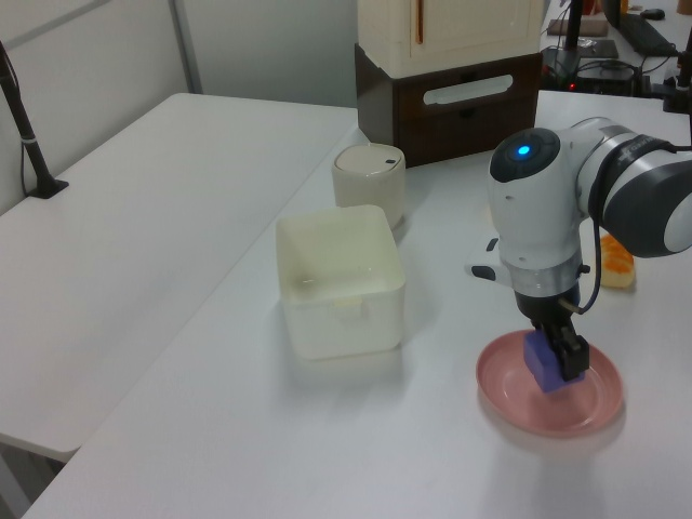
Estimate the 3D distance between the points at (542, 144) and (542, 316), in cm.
22.2
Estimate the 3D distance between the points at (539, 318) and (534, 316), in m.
0.005
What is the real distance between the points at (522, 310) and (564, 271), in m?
0.094
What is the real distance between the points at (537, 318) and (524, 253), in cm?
11.3
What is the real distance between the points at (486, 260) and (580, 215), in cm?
11.4
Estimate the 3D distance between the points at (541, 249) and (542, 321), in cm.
12.5
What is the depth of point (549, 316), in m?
0.762
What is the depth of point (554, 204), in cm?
64.4
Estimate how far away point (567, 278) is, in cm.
71.6
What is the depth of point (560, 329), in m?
0.777
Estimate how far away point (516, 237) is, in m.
0.678
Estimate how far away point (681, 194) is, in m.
0.593
